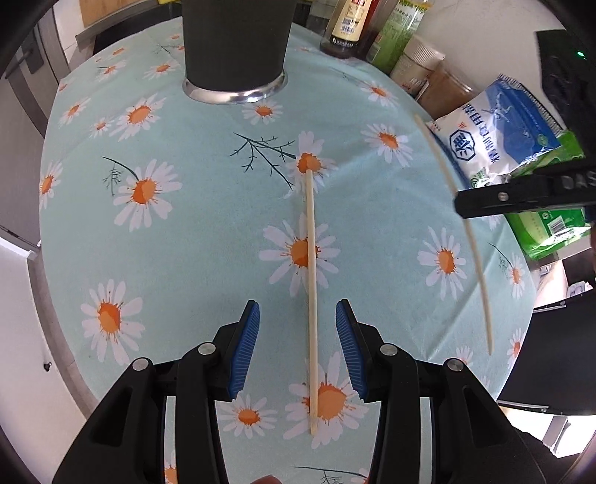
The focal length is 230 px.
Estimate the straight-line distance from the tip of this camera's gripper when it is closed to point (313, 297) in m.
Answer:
0.020

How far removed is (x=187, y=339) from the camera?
125 mm

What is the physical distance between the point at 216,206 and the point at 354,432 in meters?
0.193

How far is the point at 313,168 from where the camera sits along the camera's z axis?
0.587 feet

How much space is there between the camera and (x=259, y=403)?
12.2cm

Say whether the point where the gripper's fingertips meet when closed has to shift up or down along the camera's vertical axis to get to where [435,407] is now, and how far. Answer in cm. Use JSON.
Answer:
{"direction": "down", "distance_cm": 2.2}

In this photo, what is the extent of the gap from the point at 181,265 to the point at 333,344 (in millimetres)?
113

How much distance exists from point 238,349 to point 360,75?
0.344 m

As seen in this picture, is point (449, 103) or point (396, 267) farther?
point (449, 103)

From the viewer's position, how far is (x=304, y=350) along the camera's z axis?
0.451 ft

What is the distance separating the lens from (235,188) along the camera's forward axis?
161mm

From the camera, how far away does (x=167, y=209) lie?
146 mm

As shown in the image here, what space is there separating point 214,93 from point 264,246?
6.56 inches

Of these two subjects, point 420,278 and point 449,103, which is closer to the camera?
point 420,278

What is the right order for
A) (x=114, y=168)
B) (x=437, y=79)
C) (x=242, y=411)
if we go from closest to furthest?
(x=242, y=411) → (x=114, y=168) → (x=437, y=79)

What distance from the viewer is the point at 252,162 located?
17.0 centimetres

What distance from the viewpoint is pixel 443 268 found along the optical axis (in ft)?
0.583

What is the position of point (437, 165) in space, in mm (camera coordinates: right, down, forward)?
(157, -96, 217)

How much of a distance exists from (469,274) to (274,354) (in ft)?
0.641

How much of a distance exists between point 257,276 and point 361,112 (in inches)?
8.11

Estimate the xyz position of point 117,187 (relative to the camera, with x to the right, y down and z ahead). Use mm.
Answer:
(-152, -52, 142)

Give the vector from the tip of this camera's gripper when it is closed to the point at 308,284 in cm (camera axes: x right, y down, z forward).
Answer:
(0.6, -1.2, 2.0)

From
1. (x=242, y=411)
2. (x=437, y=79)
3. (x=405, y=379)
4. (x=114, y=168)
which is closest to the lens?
(x=405, y=379)

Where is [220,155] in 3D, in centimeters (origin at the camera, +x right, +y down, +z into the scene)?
(-6.4, -7.5, 16.7)

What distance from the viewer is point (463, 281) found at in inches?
7.05

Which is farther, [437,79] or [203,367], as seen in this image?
[437,79]

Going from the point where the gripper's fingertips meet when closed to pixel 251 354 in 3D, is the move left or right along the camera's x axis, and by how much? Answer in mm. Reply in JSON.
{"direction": "left", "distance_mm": 22}
